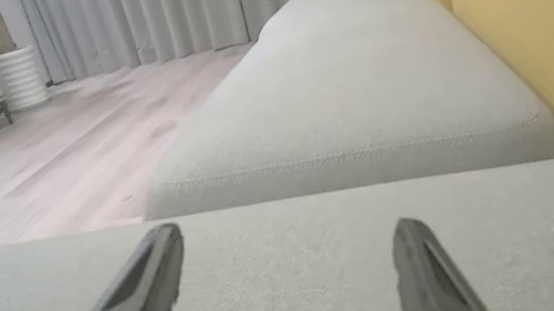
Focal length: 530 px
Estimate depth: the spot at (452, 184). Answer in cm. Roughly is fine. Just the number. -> 43
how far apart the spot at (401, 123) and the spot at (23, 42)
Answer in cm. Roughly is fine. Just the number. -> 398
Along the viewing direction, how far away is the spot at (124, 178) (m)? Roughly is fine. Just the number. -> 1.77
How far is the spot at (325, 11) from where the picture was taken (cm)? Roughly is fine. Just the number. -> 167
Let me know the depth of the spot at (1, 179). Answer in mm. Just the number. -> 2111
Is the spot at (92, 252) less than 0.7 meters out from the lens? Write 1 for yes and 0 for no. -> 1
